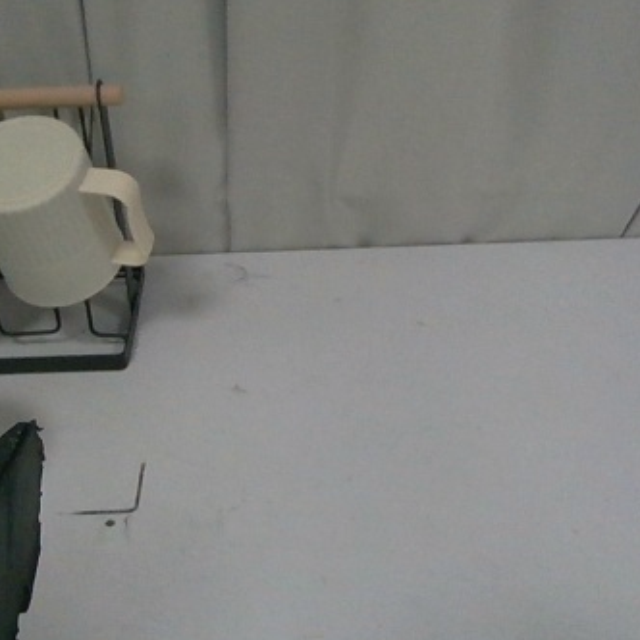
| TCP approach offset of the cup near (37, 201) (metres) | 0.298 |
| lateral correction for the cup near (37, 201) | left |
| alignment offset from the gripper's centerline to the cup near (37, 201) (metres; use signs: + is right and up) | [-0.131, -0.114] |
